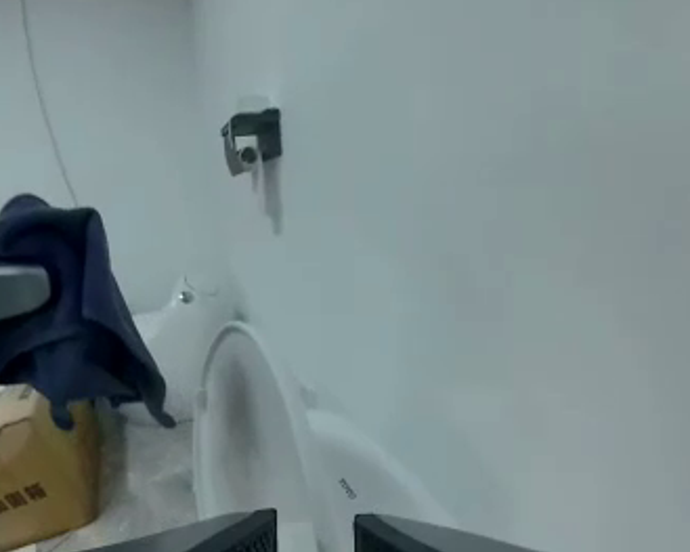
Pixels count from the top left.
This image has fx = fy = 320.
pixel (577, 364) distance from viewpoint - 24.7cm
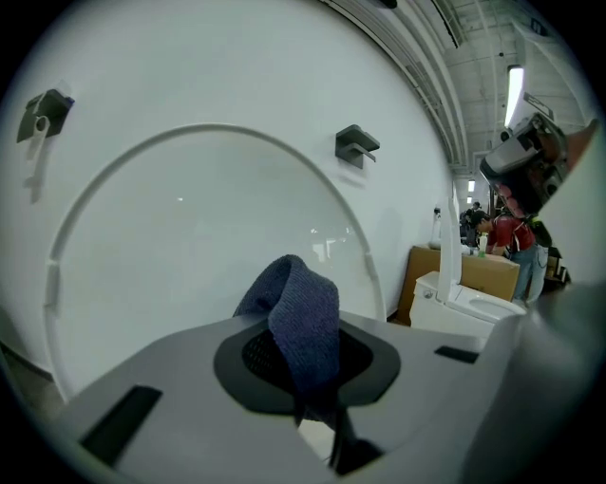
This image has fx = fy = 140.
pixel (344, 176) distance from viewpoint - 51.5cm
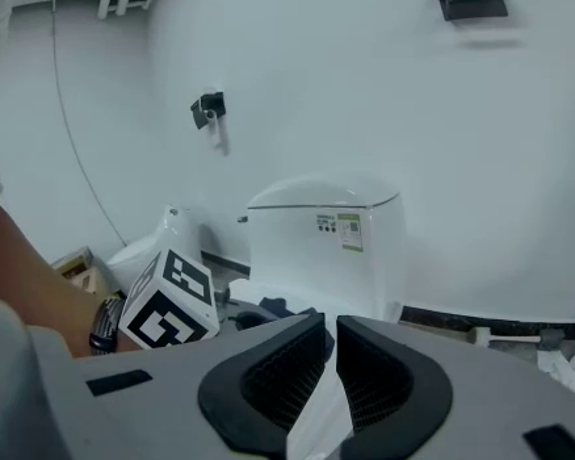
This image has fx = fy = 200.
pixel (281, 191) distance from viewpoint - 44.6cm
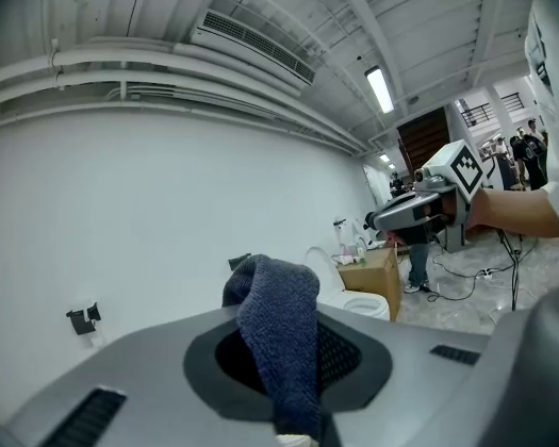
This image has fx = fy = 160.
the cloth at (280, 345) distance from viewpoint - 5.8cm
